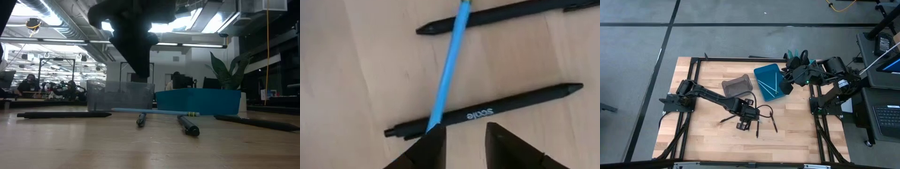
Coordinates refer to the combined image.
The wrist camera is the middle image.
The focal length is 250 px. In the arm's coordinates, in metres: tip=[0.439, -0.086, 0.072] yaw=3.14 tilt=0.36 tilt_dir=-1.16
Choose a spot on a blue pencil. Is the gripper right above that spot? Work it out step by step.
Blue pencil: at (449, 67)
Spot straight below the gripper: (473, 116)
Gap right in the picture ≈ -0.017 m
Gap up in the picture ≈ 0.035 m
Picture right, in the arm's axes = (cos(yaw), sin(yaw)) = (cos(3.14), sin(3.14)) = (-1.000, 0.002)
Picture up, in the arm's axes = (-sin(yaw), cos(yaw)) = (-0.002, -1.000)
Move = gap right × picture right + gap up × picture up = -0.017 × (-1.000, 0.002) + 0.035 × (-0.002, -1.000) = (0.017, -0.035) m
New position = tip + move = (0.439, -0.086) + (0.017, -0.035) = (0.456, -0.121) m
Length of the move = √(0.017² + (-0.035)²) = 0.039 m
Lined up (within 0.02 m)? 0.039 ≥ 0.02, so no
